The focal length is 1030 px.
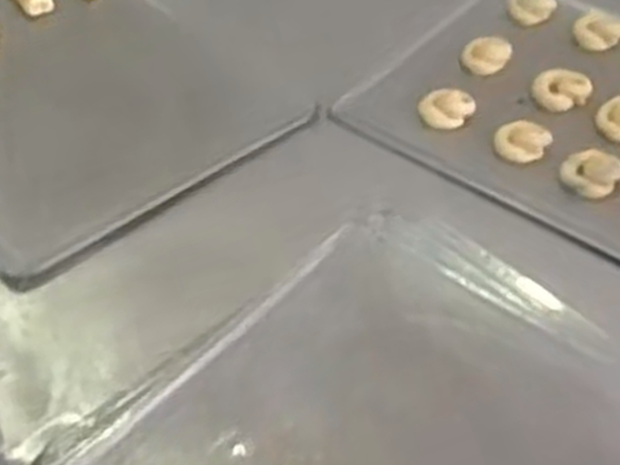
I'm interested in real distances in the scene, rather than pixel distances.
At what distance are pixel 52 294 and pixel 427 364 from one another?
1.126 ft

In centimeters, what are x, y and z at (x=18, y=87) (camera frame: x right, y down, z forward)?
(-29.0, -14.6, 105.3)

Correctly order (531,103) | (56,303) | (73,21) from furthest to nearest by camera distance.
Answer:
(73,21), (531,103), (56,303)

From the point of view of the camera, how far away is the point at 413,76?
1.03 metres

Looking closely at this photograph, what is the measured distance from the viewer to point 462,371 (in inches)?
27.57

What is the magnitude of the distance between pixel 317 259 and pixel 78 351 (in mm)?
215

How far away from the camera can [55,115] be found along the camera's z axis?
3.360 feet

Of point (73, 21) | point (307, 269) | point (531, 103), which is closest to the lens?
point (307, 269)

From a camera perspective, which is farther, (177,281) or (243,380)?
(177,281)

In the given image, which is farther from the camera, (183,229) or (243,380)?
(183,229)

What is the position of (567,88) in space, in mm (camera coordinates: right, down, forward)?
(260, -145, 1019)

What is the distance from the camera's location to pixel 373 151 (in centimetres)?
96.5

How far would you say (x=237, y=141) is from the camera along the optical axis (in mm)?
986

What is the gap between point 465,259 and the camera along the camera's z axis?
80.9cm

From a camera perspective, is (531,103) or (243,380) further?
(531,103)

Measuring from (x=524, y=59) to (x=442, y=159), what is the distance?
0.20 meters

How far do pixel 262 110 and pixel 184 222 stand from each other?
0.16 m

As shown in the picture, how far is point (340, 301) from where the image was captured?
0.75 m

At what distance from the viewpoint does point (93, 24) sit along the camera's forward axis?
3.738 feet

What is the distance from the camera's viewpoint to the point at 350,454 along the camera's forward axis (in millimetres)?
671

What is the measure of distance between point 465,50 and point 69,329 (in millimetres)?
491

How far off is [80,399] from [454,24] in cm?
54.0

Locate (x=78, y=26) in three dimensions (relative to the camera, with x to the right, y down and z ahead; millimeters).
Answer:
(-250, -225, 1136)
